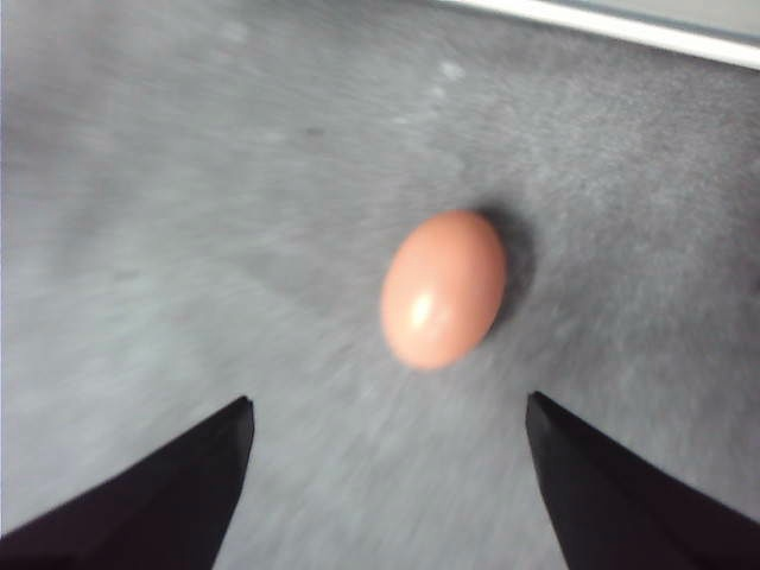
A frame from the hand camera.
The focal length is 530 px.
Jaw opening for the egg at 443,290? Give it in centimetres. 4.4 cm
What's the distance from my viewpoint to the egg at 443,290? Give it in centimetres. 18.7 cm
